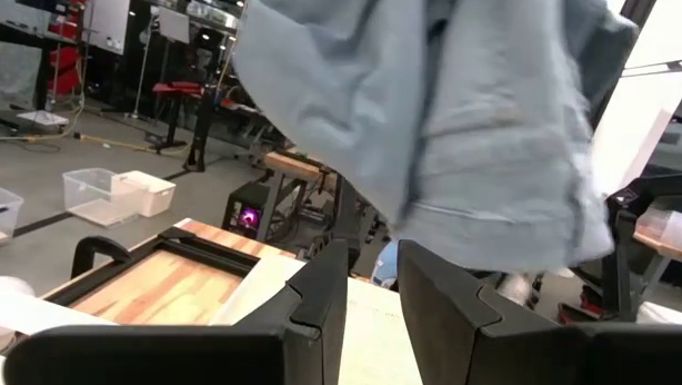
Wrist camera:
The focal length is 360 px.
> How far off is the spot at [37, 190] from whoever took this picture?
2.38 metres
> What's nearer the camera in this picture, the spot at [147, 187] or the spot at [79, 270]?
the spot at [79, 270]
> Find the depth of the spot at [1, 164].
2.57 metres
